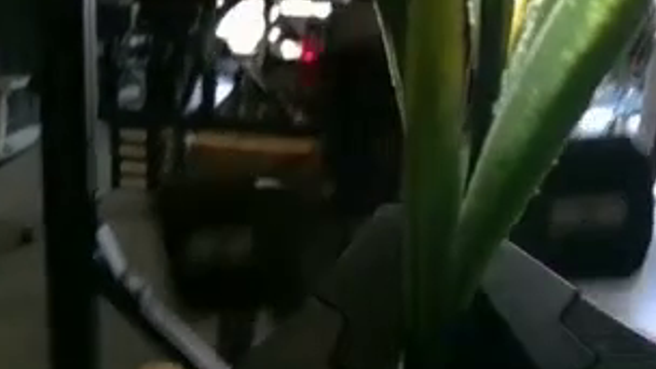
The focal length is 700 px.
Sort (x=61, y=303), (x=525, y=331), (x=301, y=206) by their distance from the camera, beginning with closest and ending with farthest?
1. (x=525, y=331)
2. (x=301, y=206)
3. (x=61, y=303)

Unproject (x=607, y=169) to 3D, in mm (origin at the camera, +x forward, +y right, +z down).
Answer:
(246, 100, -5)

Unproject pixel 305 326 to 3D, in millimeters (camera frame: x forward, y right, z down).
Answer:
(70, -2, 14)

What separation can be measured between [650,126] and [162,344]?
363.0cm

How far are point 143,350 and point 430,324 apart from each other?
65.7cm

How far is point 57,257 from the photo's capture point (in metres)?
0.63

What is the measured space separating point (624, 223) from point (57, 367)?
0.57m

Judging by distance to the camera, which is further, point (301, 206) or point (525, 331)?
point (301, 206)

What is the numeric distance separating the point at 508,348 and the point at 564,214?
19.3 centimetres

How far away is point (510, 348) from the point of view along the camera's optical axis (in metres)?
0.07

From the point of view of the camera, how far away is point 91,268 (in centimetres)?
63.7

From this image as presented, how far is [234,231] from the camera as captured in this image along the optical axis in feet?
0.87

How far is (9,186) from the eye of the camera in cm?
364.2

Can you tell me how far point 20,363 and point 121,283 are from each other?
6.345ft

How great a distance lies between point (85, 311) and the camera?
653 mm

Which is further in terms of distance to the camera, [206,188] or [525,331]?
[206,188]

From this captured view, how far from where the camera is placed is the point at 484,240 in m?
0.08

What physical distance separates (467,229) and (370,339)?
0.81 inches

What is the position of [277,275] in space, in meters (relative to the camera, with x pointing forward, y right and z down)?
(0.259, -0.018, 0.032)

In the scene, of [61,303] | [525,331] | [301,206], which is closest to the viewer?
[525,331]

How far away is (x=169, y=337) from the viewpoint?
0.66 meters

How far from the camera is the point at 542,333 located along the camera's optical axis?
0.07 meters
